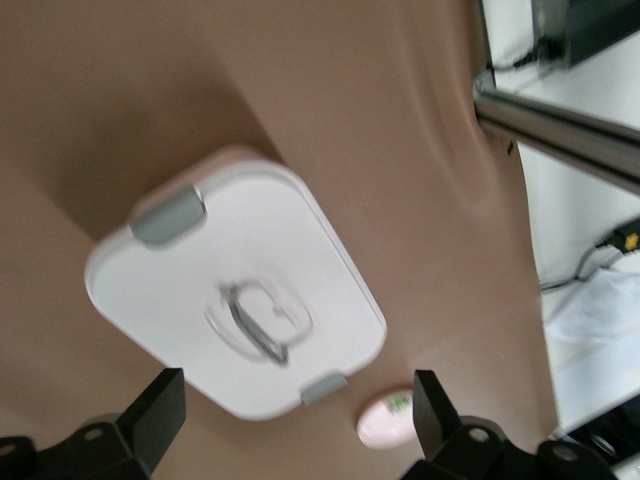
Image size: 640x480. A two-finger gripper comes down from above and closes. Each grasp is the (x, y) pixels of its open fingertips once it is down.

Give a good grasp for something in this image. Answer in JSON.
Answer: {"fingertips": [[243, 346], [273, 326]]}

